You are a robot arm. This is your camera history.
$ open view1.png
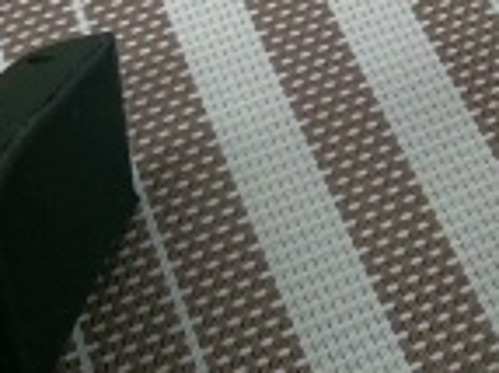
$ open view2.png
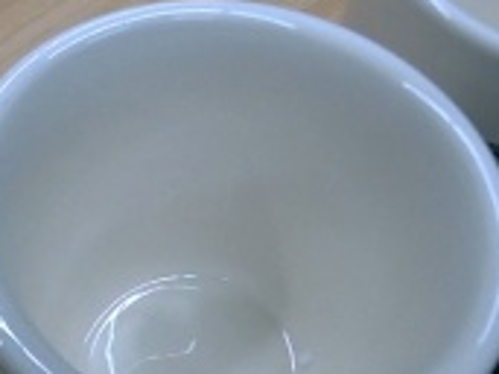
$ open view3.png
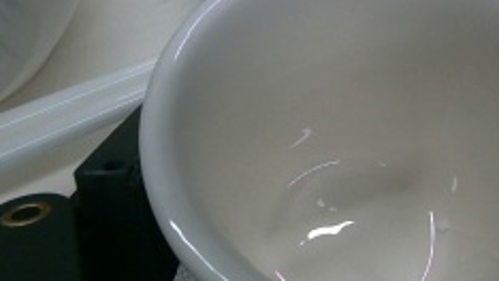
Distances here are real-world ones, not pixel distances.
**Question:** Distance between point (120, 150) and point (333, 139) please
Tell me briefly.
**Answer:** Approximately 5.8 cm.

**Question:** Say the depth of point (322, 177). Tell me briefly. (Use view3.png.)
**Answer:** 12.7 cm from the camera.

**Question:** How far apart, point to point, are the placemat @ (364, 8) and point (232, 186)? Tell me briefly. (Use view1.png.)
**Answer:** Looks like 3.4 cm.

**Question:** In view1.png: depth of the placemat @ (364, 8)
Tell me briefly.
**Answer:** Estimated at 11.1 cm.

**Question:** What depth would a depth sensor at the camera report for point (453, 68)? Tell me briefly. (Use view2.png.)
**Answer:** About 9.8 cm from the camera.

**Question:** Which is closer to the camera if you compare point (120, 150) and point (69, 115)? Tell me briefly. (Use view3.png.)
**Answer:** Going with point (120, 150).

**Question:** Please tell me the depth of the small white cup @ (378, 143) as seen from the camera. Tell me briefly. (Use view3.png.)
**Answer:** Somewhere near 12.0 cm.

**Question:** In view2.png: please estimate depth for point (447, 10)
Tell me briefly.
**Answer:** About 9.8 cm from the camera.

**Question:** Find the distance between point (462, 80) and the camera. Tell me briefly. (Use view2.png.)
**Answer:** The camera is 9.6 cm from point (462, 80).

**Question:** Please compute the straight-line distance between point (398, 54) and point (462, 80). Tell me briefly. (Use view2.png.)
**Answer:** ~1.0 cm

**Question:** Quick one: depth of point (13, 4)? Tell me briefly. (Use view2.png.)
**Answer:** Approximately 18.7 cm.

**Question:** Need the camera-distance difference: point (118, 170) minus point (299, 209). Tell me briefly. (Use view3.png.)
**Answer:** My estimate is -4.7 cm.

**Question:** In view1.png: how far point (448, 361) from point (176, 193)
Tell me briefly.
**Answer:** My estimate is 4.2 cm.

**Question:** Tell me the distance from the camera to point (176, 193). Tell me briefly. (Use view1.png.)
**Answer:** Maybe 10.5 cm.

